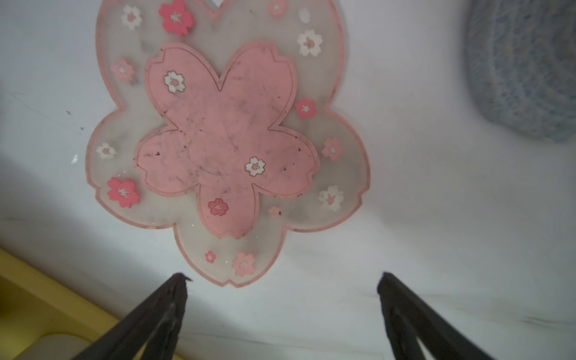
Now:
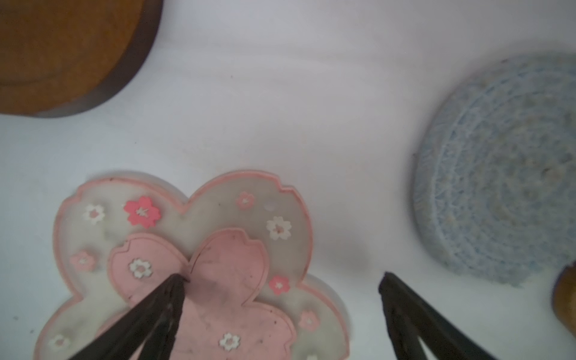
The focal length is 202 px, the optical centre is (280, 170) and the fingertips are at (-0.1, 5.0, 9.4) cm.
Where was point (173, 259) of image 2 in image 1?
[204, 74]
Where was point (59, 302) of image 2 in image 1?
[104, 112]
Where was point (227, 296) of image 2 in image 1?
[254, 118]
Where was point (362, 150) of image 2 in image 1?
out of view
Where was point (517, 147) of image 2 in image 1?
out of view
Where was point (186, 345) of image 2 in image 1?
[215, 166]
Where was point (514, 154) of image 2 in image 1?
out of view
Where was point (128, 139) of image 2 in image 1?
out of view
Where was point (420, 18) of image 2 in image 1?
out of view
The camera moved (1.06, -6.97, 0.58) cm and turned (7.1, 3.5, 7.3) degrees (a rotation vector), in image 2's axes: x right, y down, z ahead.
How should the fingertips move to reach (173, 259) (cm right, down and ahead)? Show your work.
Match in image 1: (204, 74)
Lens distortion: small
With the camera's turn undone = (204, 74) rotated by (-7.1, -3.5, -7.3) degrees = (184, 112)
Disparity in y = 112 − 259 = -147 px
Pixels from centre = 112 − 170 = -58 px
Depth = (focal length × move down − pixels from centre × move ahead) / disparity = (202 × (-6.97) − (-58) × 0.58) / (-147) = (-1407.94 − (-33.64)) / (-147) = -1374.3 / (-147) = 9.3 cm
Right of the camera ≈ -5.0 cm
Down from the camera ≈ 3.9 cm
From the fingertips = (right, down, depth) − fingertips = (-5.0, 3.9, 9.3) − (-0.1, 5.0, 9.4) = (-4.9, -1.1, -0.1) cm
Between the fingers? maybe
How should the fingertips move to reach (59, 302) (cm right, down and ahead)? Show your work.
Match in image 1: (104, 112)
Lens distortion: small
With the camera's turn undone = (104, 112) rotated by (-7.1, -3.5, -7.3) degrees = (81, 160)
Disparity in y = 160 − 302 = -142 px
Pixels from centre = 160 − 170 = -10 px
Depth = (focal length × move down − pixels from centre × move ahead) / disparity = (202 × (-6.97) − (-10) × 0.58) / (-142) = (-1407.94 − (-5.8)) / (-142) = -1402.14 / (-142) = 9.9 cm
Right of the camera ≈ -10.9 cm
Down from the camera ≈ 6.1 cm
From the fingertips = (right, down, depth) − fingertips = (-10.9, 6.1, 9.9) − (-0.1, 5.0, 9.4) = (-10.8, 1.1, 0.5) cm
Between the fingers? no
